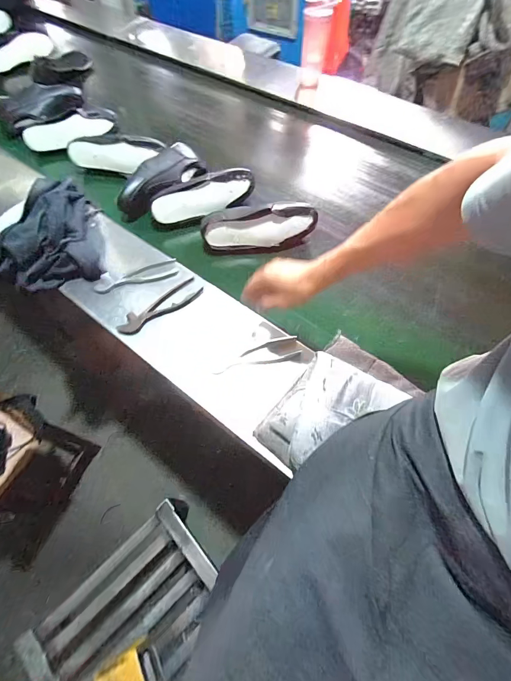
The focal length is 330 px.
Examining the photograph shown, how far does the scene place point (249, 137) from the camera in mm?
1118

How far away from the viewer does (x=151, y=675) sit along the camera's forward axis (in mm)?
735

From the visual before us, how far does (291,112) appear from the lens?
1.12 meters

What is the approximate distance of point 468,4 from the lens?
1055mm

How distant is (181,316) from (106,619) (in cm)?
82.0

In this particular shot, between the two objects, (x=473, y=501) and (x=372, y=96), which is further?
(x=372, y=96)

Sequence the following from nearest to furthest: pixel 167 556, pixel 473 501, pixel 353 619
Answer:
pixel 473 501
pixel 353 619
pixel 167 556

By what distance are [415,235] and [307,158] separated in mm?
759

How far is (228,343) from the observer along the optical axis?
26.85 inches

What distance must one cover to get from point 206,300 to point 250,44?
6.436ft

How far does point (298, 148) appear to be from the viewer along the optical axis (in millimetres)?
1066

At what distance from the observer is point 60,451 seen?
121.3 centimetres

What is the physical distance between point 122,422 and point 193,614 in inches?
29.77

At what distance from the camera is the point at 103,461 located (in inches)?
49.67

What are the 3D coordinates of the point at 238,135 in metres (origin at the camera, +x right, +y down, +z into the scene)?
(-0.057, -0.700, 1.117)

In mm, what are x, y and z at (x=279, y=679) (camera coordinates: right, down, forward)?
(26, 376, 384)

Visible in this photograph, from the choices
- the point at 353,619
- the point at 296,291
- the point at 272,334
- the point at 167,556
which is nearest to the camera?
the point at 353,619

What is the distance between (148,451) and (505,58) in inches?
73.44

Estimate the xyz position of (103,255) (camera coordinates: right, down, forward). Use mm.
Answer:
(-373, -211, 809)

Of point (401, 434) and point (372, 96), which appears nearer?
point (401, 434)

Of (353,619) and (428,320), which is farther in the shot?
(428,320)

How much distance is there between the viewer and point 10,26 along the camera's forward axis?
57.35 inches

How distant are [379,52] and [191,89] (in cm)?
85.2
